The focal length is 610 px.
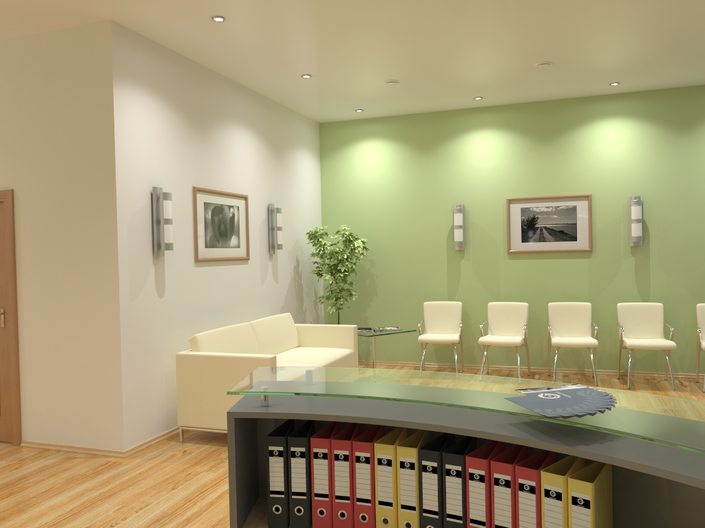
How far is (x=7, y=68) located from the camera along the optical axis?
499 cm

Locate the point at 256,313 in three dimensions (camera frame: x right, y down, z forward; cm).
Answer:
(-106, 54, 671)

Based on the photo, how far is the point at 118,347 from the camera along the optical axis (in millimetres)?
4691

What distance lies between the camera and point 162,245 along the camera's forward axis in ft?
16.5

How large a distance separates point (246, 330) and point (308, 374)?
3887mm

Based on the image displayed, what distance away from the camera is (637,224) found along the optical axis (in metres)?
7.06

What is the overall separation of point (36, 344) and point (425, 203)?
4.89 metres

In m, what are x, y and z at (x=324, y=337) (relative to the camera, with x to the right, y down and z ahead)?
(-0.31, 0.81, 6.70)

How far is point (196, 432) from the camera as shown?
533cm

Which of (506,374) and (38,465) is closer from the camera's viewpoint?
(38,465)

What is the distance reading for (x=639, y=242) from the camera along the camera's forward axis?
7.15m

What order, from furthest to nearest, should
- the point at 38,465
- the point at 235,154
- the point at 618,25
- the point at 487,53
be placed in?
the point at 235,154, the point at 487,53, the point at 618,25, the point at 38,465

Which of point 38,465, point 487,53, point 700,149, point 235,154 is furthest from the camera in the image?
point 700,149

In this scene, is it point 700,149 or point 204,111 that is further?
point 700,149

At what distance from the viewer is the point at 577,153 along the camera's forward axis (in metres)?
7.38

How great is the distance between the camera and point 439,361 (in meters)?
8.01

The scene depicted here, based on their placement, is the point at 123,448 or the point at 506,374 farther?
the point at 506,374

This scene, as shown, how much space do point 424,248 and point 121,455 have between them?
463cm

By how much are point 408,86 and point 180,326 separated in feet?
11.7

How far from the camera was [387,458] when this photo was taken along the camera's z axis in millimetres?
1730

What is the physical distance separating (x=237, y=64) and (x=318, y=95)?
1.40 metres

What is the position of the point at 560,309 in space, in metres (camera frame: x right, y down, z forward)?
(2.49, 0.55, 7.32)

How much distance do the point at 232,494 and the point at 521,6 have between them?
162 inches
